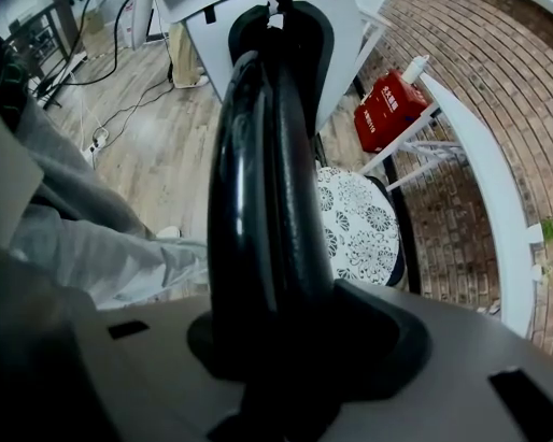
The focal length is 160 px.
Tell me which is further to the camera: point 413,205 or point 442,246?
point 413,205

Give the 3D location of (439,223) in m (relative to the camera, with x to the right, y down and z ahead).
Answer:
(0.878, 0.049, 0.628)

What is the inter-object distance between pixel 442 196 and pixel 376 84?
0.889 meters

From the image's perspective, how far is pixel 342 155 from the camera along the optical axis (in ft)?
3.215

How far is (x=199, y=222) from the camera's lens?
774 mm

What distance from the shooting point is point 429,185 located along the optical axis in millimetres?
664

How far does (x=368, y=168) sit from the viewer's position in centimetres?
61.1

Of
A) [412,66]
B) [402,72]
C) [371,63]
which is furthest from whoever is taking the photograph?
[371,63]

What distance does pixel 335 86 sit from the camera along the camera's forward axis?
83mm

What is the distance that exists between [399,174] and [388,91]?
566 millimetres

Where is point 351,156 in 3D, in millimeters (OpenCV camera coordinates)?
(514, -445, 987)

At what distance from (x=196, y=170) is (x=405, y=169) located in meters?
1.285

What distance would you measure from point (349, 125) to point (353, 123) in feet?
0.202

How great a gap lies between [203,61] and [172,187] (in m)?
0.868

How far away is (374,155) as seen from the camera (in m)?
1.016

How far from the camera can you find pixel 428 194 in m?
0.678

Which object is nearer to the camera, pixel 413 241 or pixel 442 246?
pixel 442 246

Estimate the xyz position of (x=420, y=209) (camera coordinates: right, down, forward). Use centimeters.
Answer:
(85.8, -4.3, 75.0)

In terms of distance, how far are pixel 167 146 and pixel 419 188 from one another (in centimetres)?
152.8

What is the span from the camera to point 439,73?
0.396 m

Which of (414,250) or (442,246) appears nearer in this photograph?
(442,246)

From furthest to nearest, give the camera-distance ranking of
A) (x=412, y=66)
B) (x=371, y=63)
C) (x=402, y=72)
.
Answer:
(x=371, y=63), (x=402, y=72), (x=412, y=66)

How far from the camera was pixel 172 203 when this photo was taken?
773 millimetres
